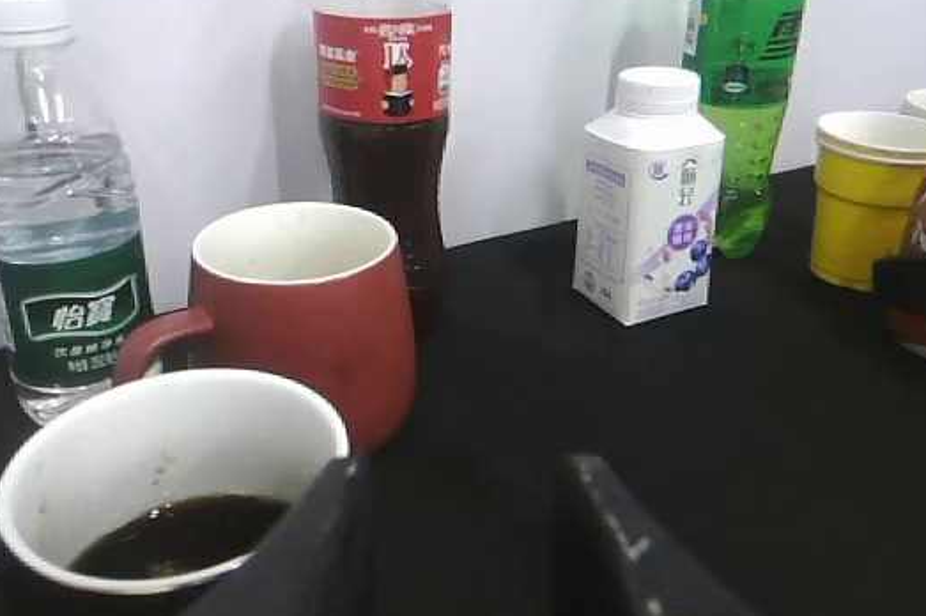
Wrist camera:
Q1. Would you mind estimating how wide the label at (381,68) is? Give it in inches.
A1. 2.3 in

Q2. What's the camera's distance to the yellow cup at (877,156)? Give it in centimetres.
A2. 45.2 cm

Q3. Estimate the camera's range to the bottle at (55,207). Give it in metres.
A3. 0.320 m

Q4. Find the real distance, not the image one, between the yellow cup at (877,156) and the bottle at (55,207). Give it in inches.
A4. 15.3 in

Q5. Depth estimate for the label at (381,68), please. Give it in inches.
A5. 14.5 in

